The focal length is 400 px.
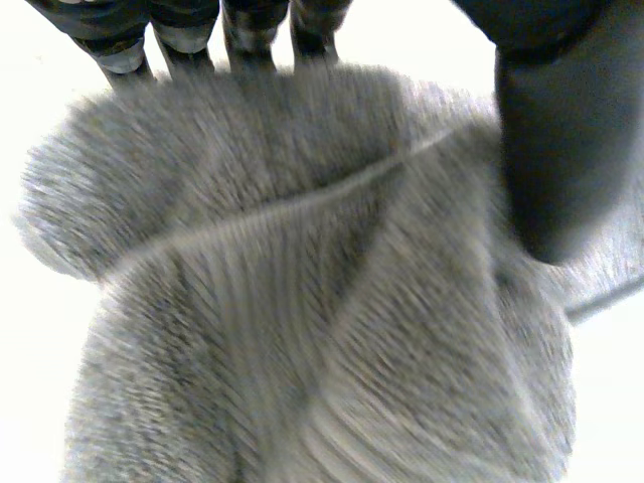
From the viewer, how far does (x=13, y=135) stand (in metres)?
0.537

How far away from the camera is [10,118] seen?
0.530 meters

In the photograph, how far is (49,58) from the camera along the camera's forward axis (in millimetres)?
536

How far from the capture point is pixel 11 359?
39.2 centimetres
